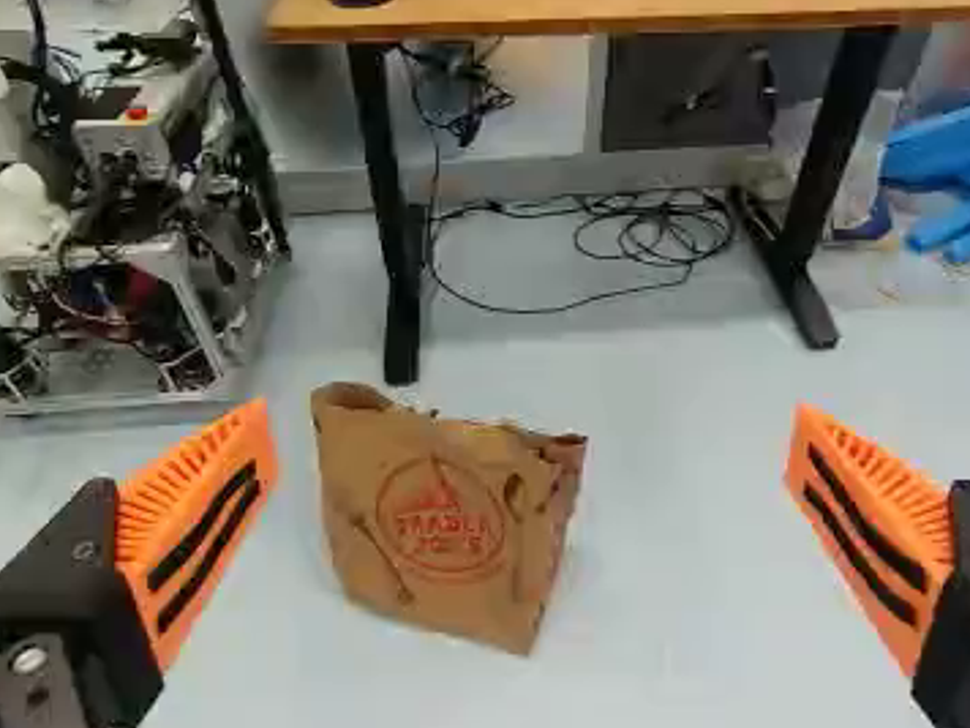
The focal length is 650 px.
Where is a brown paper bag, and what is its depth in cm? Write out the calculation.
Position in the image: (448, 513)
Endpoints: (323, 491), (561, 548)
Size in pixels = √((561 - 323)² + (548 - 491)²) = 245 px
Physical size ≈ 33.0 cm
Depth = focal length × physical size / size in pixels = 650 × 33.0 / 245 = 87.6 cm
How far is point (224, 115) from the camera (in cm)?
121.5
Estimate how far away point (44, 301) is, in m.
1.127
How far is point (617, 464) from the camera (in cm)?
114.3
